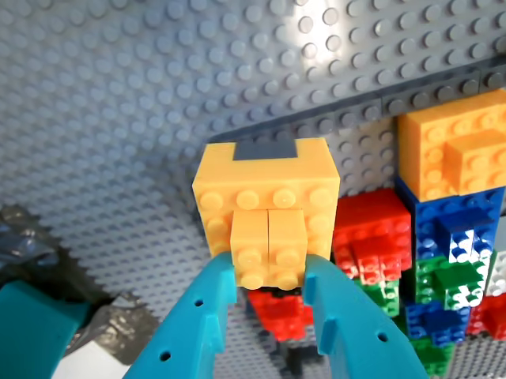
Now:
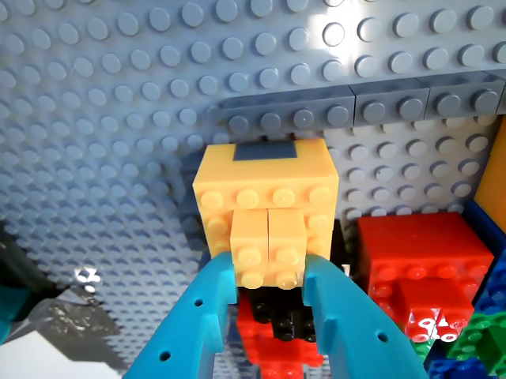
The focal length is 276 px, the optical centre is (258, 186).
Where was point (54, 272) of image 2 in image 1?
[107, 283]
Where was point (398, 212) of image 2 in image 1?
[349, 194]
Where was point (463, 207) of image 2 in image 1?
[394, 182]
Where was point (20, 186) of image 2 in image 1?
[78, 220]
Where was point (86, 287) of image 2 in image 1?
[133, 292]
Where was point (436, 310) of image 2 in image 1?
[375, 258]
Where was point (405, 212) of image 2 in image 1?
[354, 192]
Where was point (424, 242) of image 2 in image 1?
[365, 212]
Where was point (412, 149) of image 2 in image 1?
[342, 149]
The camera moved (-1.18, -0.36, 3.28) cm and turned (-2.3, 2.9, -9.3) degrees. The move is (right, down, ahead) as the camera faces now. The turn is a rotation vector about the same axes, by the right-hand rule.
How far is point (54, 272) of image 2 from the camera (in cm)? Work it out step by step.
Same point in image 1: (107, 283)
Lens distortion: small
Corrected for the turn = (107, 283) rotated by (2.3, -2.9, 9.3) degrees = (77, 246)
Disparity in y = 246 - 272 = -26 px
Pixels from centre = 246 - 186 = 60 px
Depth = (focal length * move down - pixels from centre * move ahead) / disparity = (276 * (-0.36) - 60 * 3.28) / (-26) = (-99.36 - 196.8) / (-26) = -296.16 / (-26) = 11.4 cm
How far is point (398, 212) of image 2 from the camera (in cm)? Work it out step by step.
Same point in image 1: (349, 194)
Lens distortion: small
Corrected for the turn = (349, 194) rotated by (2.3, -2.9, 9.3) degrees = (332, 196)
Disparity in x = 332 - 398 = -66 px
Pixels from centre = 332 - 258 = 74 px
Depth = (focal length * move right - pixels from centre * move ahead) / disparity = (276 * (-1.18) - 74 * 3.28) / (-66) = (-325.68 - 242.72) / (-66) = -568.4 / (-66) = 8.6 cm
